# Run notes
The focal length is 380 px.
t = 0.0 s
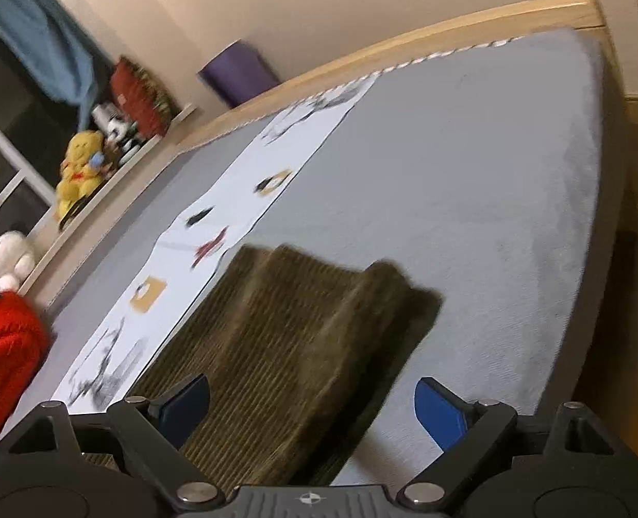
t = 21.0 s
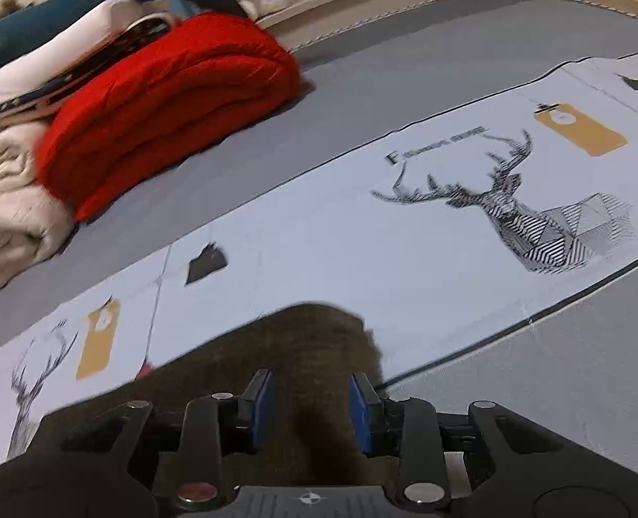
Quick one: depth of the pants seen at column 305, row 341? Around 21.0 cm
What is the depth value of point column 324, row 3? Around 103.8 cm
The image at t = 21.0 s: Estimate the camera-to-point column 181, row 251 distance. Around 47.9 cm
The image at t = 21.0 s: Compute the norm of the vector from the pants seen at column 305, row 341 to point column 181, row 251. Around 32.3 cm
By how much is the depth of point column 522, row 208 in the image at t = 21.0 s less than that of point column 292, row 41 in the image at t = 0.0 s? 96.2 cm
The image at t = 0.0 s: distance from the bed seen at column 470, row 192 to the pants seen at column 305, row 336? Around 18.5 cm
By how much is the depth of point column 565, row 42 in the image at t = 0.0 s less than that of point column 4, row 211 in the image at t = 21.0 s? 26.1 cm
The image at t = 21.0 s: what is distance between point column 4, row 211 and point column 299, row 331 Around 86.0 cm
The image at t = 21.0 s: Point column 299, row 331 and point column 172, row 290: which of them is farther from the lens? Point column 172, row 290
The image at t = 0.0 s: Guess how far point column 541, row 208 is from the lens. Around 25.4 cm
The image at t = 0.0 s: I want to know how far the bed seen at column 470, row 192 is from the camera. Around 31.4 cm
